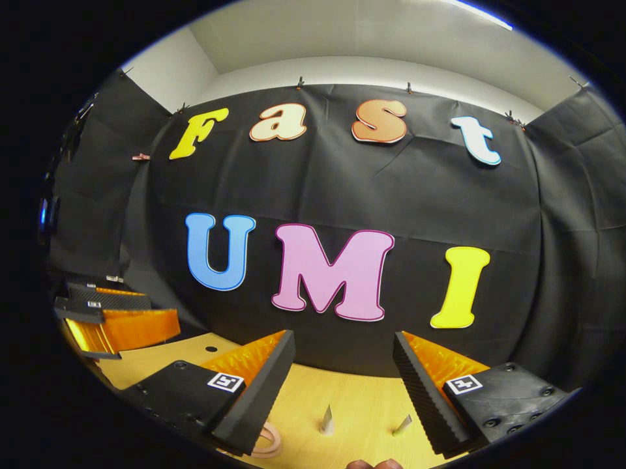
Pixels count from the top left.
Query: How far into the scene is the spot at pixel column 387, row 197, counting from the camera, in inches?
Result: 23.1 inches
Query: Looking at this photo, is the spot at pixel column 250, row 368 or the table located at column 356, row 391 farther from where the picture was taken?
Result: the table located at column 356, row 391
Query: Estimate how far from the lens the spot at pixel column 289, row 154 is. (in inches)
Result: 26.9 inches
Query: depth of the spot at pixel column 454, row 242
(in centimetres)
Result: 51.8 centimetres
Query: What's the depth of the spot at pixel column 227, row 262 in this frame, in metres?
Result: 0.682 metres
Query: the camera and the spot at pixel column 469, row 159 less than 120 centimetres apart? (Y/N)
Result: Y
